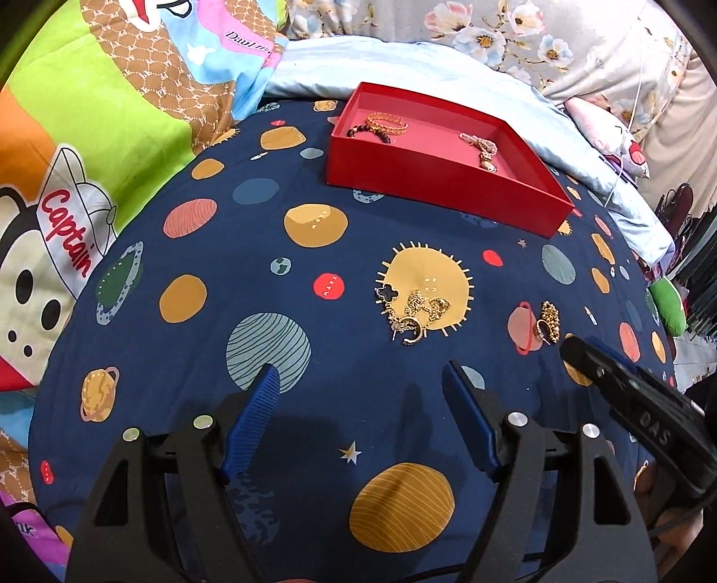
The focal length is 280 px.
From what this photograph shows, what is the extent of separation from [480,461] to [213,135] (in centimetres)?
40.1

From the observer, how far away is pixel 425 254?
19.4 centimetres

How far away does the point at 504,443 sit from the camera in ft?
0.212

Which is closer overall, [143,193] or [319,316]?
[319,316]

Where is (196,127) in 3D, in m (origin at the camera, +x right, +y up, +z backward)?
(-0.193, 0.194, -0.242)

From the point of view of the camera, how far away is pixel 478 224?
231 mm

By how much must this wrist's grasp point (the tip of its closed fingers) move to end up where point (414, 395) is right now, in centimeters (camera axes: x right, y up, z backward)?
(3.1, -2.2, -1.1)

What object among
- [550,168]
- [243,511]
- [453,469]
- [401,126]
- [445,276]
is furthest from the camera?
[550,168]

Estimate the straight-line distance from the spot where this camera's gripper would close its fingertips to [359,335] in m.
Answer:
0.028

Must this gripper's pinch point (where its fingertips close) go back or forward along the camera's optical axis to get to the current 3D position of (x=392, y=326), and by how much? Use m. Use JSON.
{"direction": "forward", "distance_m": 0.034}

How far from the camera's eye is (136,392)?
4.43 inches

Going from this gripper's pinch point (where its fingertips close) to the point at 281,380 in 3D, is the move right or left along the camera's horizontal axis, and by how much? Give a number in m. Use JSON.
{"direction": "left", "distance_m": 0.040}

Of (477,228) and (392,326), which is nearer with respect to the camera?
(392,326)

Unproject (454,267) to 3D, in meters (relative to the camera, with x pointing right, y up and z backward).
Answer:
(0.069, 0.017, -0.191)

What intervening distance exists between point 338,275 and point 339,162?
101 mm

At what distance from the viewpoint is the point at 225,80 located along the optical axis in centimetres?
28.0

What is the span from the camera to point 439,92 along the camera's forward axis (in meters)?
0.409

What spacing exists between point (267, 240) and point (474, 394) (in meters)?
0.163

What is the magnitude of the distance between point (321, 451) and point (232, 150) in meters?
0.306

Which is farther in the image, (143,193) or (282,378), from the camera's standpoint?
(143,193)

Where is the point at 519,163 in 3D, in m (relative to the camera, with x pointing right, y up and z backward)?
(0.221, 0.175, -0.303)

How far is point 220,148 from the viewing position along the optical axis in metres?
0.262

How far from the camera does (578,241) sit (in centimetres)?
26.1

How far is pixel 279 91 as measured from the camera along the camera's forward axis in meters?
0.350

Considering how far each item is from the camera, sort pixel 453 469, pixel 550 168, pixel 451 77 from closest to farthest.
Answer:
pixel 453 469
pixel 550 168
pixel 451 77

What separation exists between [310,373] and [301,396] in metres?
0.014

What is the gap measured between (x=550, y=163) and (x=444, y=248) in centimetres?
41.6
